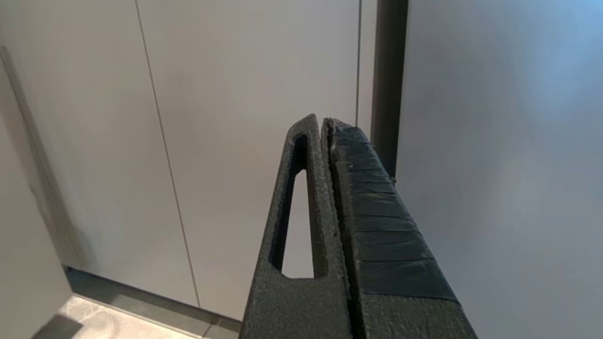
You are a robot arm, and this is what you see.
How far from the camera would you say the spot at pixel (500, 248) is? Reply in plain English.
The distance from the camera to the spot at pixel (500, 248) is 54 centimetres.
need distance the spot at pixel (511, 308) to the spot at pixel (71, 55)
Reply in plain English.
In the real scene, the spot at pixel (511, 308) and the spot at pixel (71, 55) are separated by 72 centimetres, point to point.
Next: depth of the spot at pixel (232, 270) minus depth of the spot at pixel (509, 274). Reply in plain English.
In this image, the spot at pixel (232, 270) is behind the spot at pixel (509, 274) by roughly 31 centimetres.
